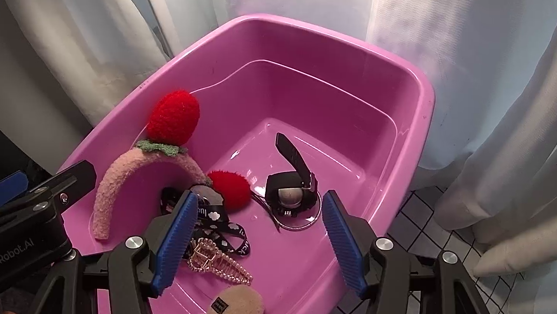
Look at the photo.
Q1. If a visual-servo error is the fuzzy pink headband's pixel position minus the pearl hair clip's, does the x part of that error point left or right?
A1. Left.

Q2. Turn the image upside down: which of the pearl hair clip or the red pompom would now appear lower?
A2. The red pompom.

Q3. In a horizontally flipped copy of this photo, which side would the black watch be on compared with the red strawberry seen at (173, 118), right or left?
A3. Left.

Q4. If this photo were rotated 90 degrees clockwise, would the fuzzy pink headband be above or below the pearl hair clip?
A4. Above.

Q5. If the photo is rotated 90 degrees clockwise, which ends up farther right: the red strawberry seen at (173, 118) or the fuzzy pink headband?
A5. The red strawberry.

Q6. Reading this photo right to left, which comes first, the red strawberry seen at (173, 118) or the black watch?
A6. The black watch.

